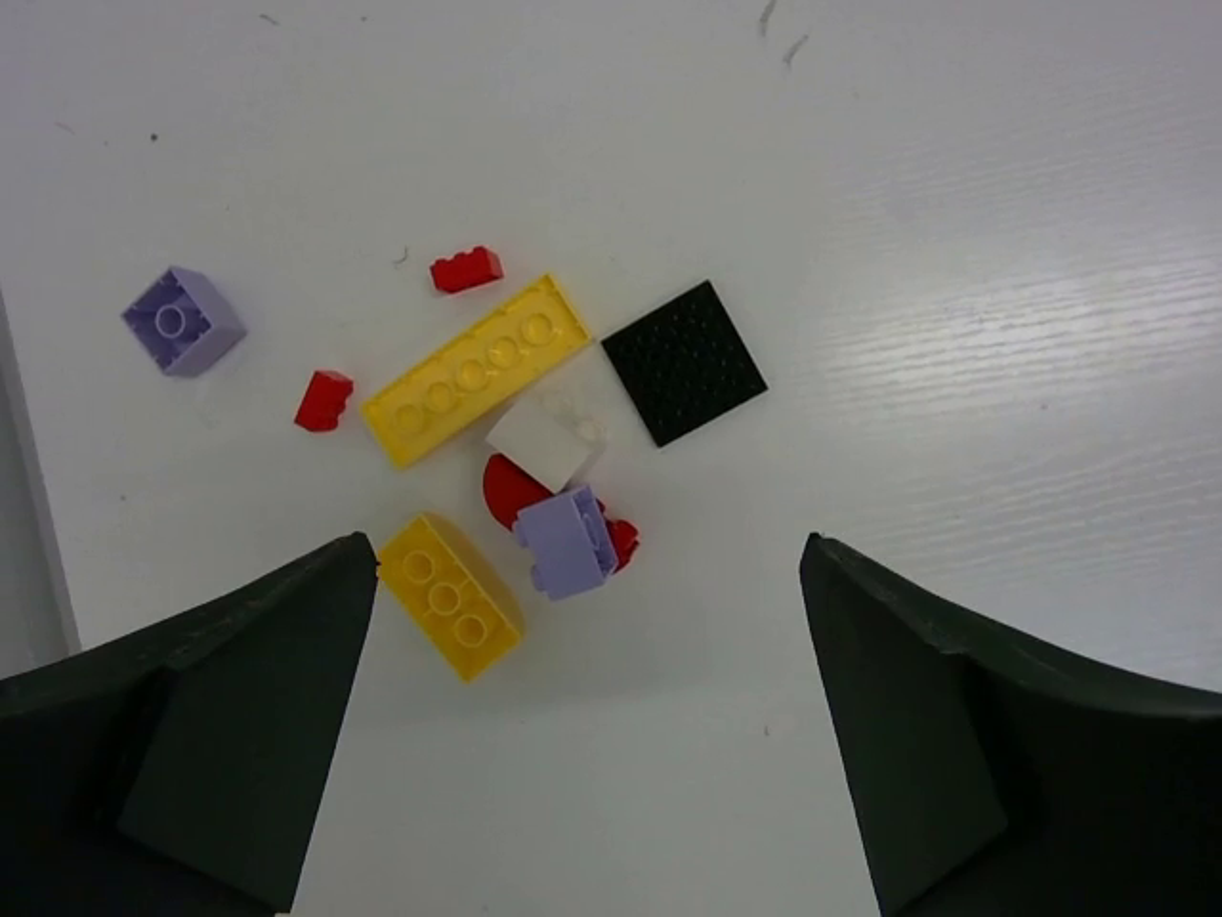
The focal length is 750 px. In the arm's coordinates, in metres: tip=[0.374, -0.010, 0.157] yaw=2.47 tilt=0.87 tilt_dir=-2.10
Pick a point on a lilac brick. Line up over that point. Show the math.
Lilac brick: pixel (184, 323)
Where the gripper would land: (662, 500)
Error right in the image: about -0.188 m
Error up in the image: about 0.073 m
Image right, in the arm's axes = (cos(yaw), sin(yaw)) = (cos(2.47), sin(2.47)) = (-0.783, 0.622)
Image up, in the arm's axes = (-sin(yaw), cos(yaw)) = (-0.622, -0.783)
Move = error right * image right + error up * image up = -0.188 * (-0.783, 0.622) + 0.073 * (-0.622, -0.783) = (0.102, -0.174) m
New position = tip + move = (0.374, -0.010) + (0.102, -0.174) = (0.476, -0.184) m
Distance to move = sqrt(0.102^2 + (-0.174)^2) = 0.202 m
Lined up already (within 0.02 m)? 0.202 >= 0.02, so no
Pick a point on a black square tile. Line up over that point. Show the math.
Black square tile: pixel (684, 367)
Where the gripper would land: (662, 500)
Error right in the image: about 0.010 m
Error up in the image: about 0.052 m
Image right, in the arm's axes = (cos(yaw), sin(yaw)) = (cos(2.47), sin(2.47)) = (-0.783, 0.622)
Image up, in the arm's axes = (-sin(yaw), cos(yaw)) = (-0.622, -0.783)
Move = error right * image right + error up * image up = 0.010 * (-0.783, 0.622) + 0.052 * (-0.622, -0.783) = (-0.040, -0.034) m
New position = tip + move = (0.374, -0.010) + (-0.040, -0.034) = (0.334, -0.044) m
Distance to move = sqrt((-0.040)^2 + (-0.034)^2) = 0.052 m
Lined up already (within 0.02 m)? 0.052 >= 0.02, so no
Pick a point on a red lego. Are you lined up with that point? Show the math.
Red lego: pixel (472, 268)
Where the gripper would land: (662, 500)
Error right in the image: about -0.069 m
Error up in the image: about 0.090 m
Image right, in the arm's axes = (cos(yaw), sin(yaw)) = (cos(2.47), sin(2.47)) = (-0.783, 0.622)
Image up, in the arm's axes = (-sin(yaw), cos(yaw)) = (-0.622, -0.783)
Move = error right * image right + error up * image up = -0.069 * (-0.783, 0.622) + 0.090 * (-0.622, -0.783) = (-0.002, -0.113) m
New position = tip + move = (0.374, -0.010) + (-0.002, -0.113) = (0.372, -0.123) m
Distance to move = sqrt((-0.002)^2 + (-0.113)^2) = 0.113 m
Lined up (within 0.02 m)? 0.113 >= 0.02, so no
